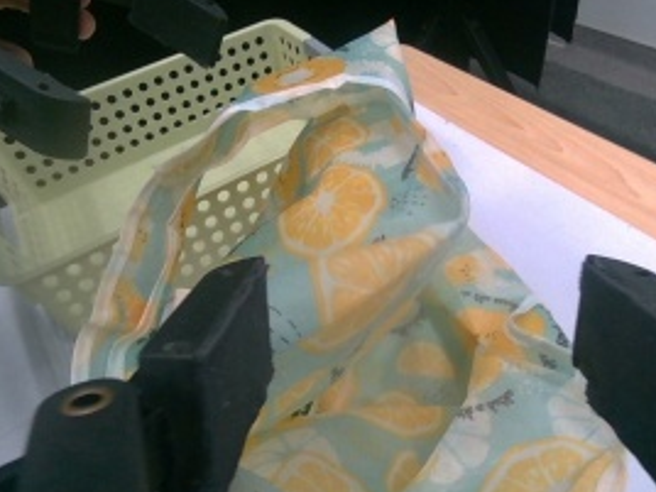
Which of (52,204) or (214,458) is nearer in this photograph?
(214,458)

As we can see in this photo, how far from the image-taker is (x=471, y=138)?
19.13 inches

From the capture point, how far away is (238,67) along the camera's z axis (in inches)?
21.58

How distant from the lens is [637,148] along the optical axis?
134.1 cm

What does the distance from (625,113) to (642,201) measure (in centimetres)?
122.9

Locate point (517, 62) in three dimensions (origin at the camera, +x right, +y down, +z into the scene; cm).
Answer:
(52.0, -50.2, 142.4)

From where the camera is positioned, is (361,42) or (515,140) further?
(515,140)

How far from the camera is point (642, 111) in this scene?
1440 millimetres

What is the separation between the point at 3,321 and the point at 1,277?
0.372ft

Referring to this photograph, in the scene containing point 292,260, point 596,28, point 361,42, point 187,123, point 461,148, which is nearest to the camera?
point 292,260

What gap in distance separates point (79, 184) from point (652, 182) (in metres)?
0.518

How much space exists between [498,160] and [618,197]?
0.104 meters

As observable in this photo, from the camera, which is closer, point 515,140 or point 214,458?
point 214,458

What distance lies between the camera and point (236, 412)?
8.1 centimetres

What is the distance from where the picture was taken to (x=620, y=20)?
1.565 metres

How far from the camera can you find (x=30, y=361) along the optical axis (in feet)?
1.304

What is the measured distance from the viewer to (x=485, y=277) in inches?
11.67

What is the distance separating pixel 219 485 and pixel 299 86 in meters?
0.214

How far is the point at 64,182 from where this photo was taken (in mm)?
521

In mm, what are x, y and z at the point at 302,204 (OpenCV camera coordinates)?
(-11, -18, 237)

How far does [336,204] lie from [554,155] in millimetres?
322

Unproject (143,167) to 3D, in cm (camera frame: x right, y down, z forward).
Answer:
(-17.7, -7.6, 53.6)

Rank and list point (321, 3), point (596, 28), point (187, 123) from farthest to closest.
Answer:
point (596, 28), point (321, 3), point (187, 123)
